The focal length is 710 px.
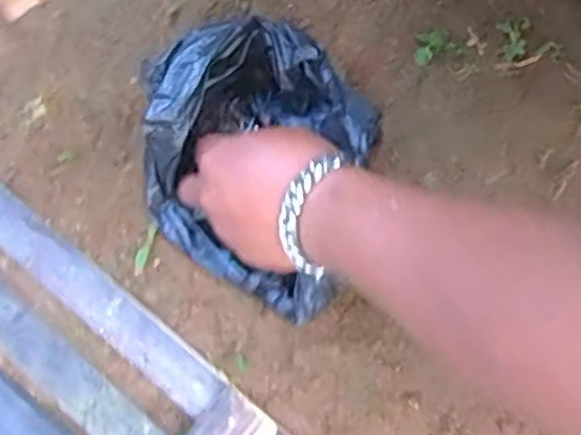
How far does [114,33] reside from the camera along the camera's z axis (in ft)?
1.937

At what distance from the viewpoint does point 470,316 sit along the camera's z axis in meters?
0.304

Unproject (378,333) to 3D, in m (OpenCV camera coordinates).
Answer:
(0.062, 0.081, 0.500)

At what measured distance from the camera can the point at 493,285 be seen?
0.305 meters

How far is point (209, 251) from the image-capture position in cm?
50.2

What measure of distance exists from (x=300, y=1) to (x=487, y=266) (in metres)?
0.347

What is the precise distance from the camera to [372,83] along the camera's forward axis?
559 mm

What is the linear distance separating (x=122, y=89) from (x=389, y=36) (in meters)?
0.217

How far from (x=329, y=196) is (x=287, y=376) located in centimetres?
16.0

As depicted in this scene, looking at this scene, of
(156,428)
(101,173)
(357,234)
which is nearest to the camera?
(357,234)

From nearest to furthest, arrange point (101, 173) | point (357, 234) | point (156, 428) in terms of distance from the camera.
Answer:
point (357, 234)
point (156, 428)
point (101, 173)

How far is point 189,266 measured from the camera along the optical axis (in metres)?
0.521

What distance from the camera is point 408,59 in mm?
564

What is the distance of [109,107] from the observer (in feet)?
1.857

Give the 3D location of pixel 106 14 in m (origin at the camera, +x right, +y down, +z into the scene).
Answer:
(-0.151, -0.167, 0.595)

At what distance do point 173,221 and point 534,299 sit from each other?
294mm

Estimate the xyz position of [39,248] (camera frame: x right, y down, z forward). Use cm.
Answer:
(-17.8, 2.2, 51.9)

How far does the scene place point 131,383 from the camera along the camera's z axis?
19.40 inches

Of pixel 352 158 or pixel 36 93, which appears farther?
pixel 36 93

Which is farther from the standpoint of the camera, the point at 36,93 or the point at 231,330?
the point at 36,93

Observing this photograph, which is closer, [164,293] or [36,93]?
[164,293]

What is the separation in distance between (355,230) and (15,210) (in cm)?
28.1

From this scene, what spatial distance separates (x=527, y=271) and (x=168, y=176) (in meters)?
0.253
